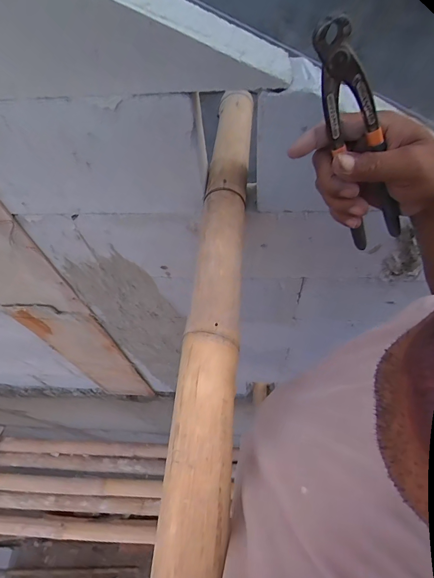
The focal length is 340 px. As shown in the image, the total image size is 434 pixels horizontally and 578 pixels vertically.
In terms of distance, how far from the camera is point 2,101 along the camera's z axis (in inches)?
16.87

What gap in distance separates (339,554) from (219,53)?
445mm

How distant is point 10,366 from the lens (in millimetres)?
1437

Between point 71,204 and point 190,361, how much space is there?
380mm

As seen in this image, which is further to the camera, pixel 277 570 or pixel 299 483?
pixel 299 483

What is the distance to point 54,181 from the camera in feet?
1.770

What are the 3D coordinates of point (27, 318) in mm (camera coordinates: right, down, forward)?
(-547, 85, 977)

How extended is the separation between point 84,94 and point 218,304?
0.304m

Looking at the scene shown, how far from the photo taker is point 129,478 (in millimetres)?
1414

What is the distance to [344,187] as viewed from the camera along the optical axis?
320mm

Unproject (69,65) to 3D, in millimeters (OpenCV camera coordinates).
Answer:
(-167, -254, 385)

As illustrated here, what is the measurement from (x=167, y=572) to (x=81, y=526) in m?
1.350

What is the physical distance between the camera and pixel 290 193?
0.543 metres

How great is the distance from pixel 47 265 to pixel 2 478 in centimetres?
121.1

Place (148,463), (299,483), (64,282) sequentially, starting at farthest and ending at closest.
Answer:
(148,463) → (64,282) → (299,483)

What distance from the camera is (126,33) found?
1.153 ft

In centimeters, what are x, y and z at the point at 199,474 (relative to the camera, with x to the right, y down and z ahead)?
(-1.6, 16.9, 30.8)

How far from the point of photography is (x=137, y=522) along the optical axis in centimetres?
133.1

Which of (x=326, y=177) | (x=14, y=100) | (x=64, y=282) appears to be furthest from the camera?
(x=64, y=282)

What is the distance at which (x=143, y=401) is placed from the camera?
1.760 meters

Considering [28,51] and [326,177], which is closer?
[326,177]

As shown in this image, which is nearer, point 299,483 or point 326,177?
point 299,483

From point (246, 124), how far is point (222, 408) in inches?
18.80
